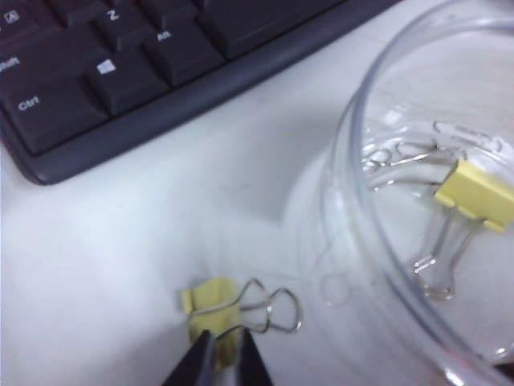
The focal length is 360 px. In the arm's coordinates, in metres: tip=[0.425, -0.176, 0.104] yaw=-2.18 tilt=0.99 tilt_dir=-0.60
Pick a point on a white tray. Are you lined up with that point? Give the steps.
White tray: pixel (120, 265)
Going straight down, the gripper lands at: (233, 347)
Gap right in the picture ≈ -0.039 m
Gap up in the picture ≈ 0.024 m
Picture right, in the arm's axes = (cos(yaw), sin(yaw)) = (cos(-2.18), sin(-2.18)) = (-0.572, -0.820)
Picture up, in the arm's axes = (-sin(yaw), cos(yaw)) = (0.820, -0.572)
Move = gap right · picture right + gap up · picture up = -0.039 · (-0.572, -0.820) + 0.024 · (0.820, -0.572) = (0.042, 0.018) m
New position = tip + move = (0.425, -0.176) + (0.042, 0.018) = (0.467, -0.158) m
Length of the move = √(0.042² + 0.018²) = 0.046 m
Lined up (within 0.02 m)? 0.046 ≥ 0.02, so no
